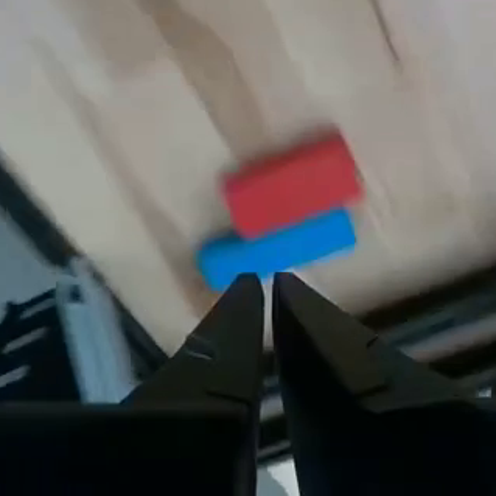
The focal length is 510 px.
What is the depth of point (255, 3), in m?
0.202
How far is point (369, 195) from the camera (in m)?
0.244
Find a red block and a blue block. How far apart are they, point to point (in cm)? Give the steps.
Red block: at (300, 182), depth ≈ 22.6 cm
Blue block: at (311, 240), depth ≈ 24.1 cm
Gap across the image ≈ 2.7 cm
Depth gap = 24.1 - 22.6 = 1.5 cm
Straight-line distance = sqrt(gap across the image^2 + depth gap^2) = sqrt(2.7^2 + 1.5^2) = 3.1 cm
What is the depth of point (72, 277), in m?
0.265
